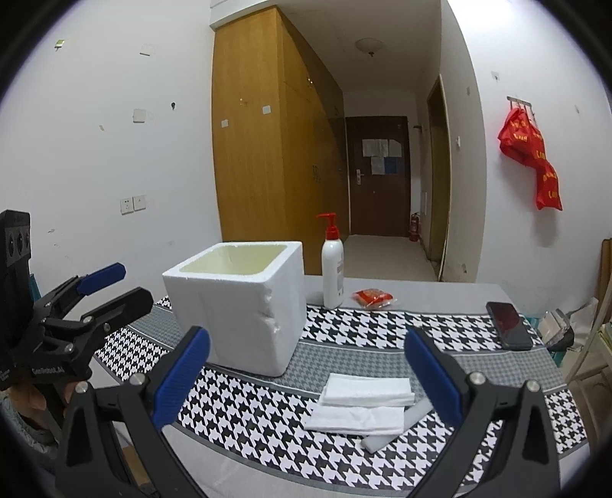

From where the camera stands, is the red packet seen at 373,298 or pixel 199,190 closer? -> The red packet seen at 373,298 sits closer.
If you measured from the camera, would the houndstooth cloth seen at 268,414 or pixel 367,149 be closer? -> The houndstooth cloth seen at 268,414, I think.
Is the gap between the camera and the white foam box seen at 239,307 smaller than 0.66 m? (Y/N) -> Y.
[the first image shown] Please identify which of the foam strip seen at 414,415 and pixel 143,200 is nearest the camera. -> The foam strip seen at 414,415 is closer.
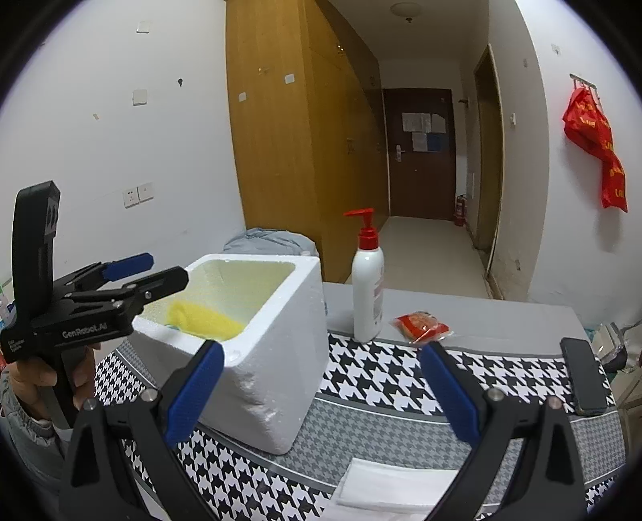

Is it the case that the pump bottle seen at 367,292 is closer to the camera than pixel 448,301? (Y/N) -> Y.
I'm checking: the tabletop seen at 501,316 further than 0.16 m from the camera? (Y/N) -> Y.
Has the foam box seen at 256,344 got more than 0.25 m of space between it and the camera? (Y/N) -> N.
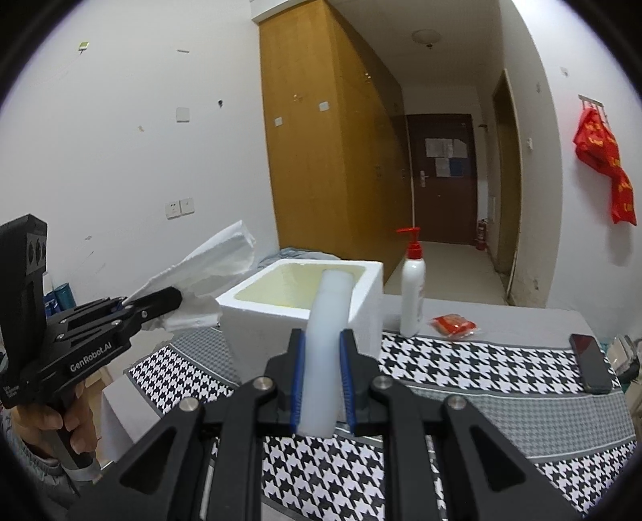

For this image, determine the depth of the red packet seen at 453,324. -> Its depth is about 0.404 m.
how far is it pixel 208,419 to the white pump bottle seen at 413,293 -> My estimate is 0.387 m.
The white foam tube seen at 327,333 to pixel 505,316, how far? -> About 0.501 m apart.
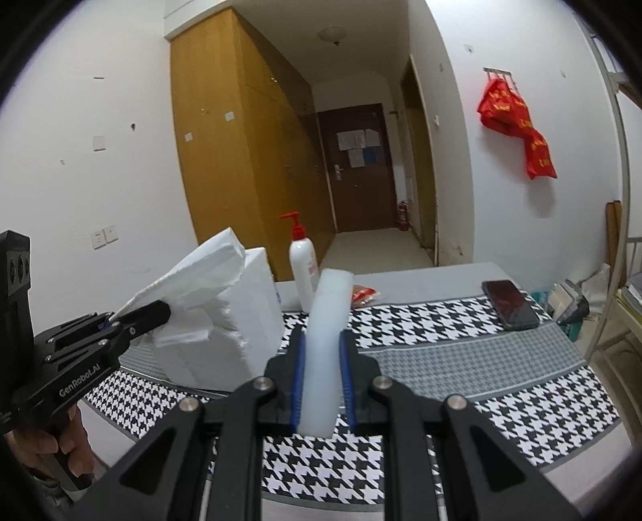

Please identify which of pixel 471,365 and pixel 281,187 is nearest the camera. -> That's pixel 471,365.
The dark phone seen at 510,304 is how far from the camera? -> I'd estimate 0.347 m.
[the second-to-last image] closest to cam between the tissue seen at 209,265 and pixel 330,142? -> The tissue seen at 209,265 is closest.
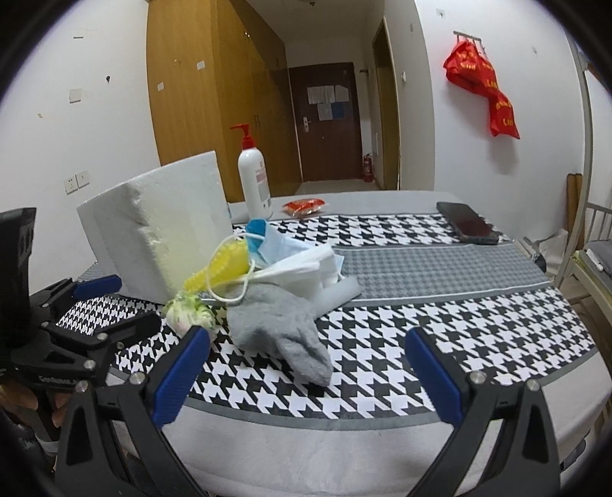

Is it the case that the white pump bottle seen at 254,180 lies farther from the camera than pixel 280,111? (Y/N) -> N.
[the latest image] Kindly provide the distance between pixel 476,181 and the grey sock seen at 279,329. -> About 1.509 m.
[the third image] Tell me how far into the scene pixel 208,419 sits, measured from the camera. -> About 0.062 m.
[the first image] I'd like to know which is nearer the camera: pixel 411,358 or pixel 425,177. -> Going with pixel 411,358.
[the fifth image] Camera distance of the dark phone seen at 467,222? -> Roughly 0.333 m from the viewpoint.
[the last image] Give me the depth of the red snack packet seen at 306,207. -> Estimated at 0.439 m.
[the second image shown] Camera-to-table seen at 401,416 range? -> 0.246 m, roughly.
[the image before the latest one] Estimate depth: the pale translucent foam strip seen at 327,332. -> Depth: 0.125 m.
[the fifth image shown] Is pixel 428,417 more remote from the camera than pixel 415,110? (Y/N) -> N.
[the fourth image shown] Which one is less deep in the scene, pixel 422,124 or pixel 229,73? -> Pixel 229,73.
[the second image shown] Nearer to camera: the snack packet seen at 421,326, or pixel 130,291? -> Pixel 130,291 is nearer the lens.
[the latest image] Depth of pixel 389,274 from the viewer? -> That's 0.266 m.
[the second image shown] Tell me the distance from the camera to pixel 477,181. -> The depth is 2.290 m.
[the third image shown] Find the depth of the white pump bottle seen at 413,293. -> I'd say 0.398 m.
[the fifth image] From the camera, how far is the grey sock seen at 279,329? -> Close to 0.158 m.
